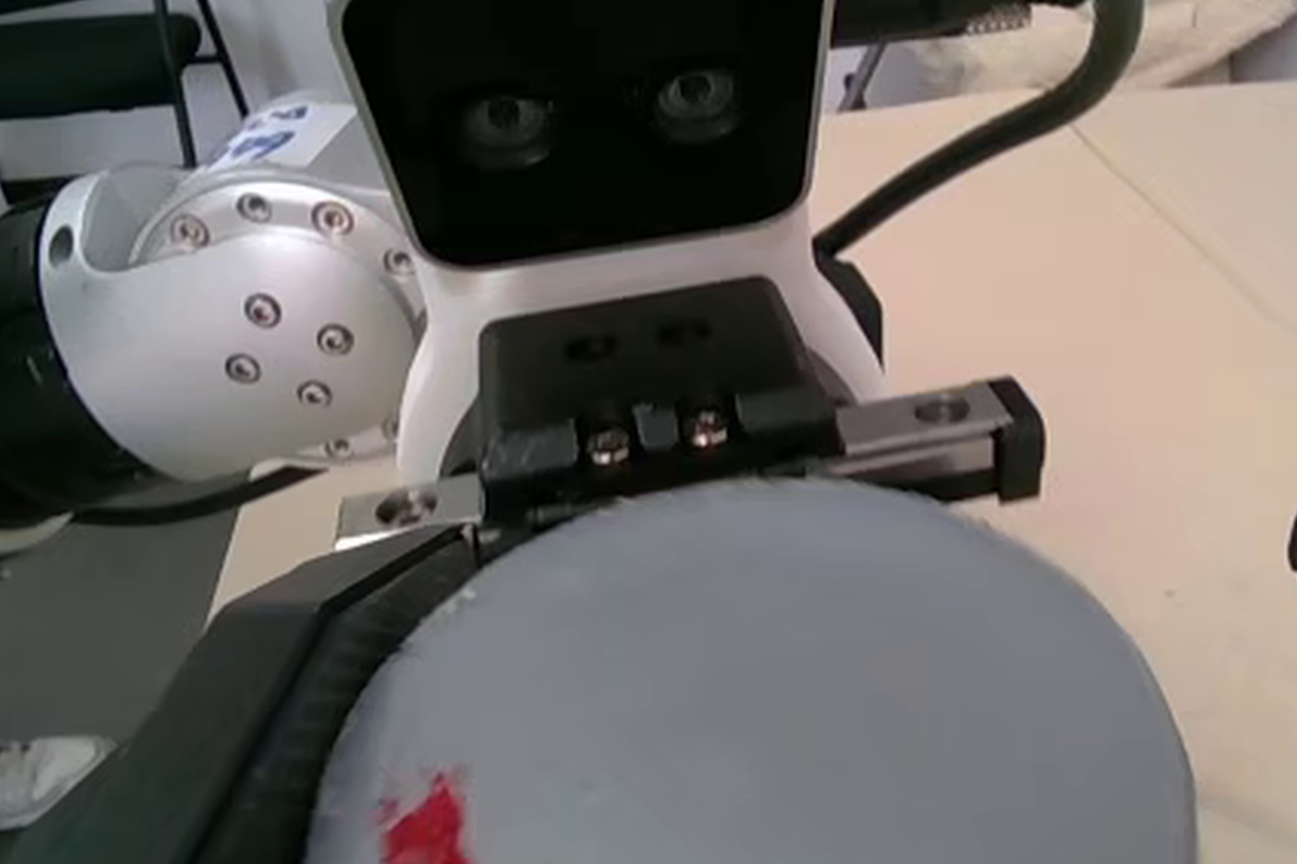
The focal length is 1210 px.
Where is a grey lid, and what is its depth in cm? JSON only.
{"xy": [828, 764], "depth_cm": 6.8}
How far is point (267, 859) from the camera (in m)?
0.062
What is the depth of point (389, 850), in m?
0.066
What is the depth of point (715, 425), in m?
0.122
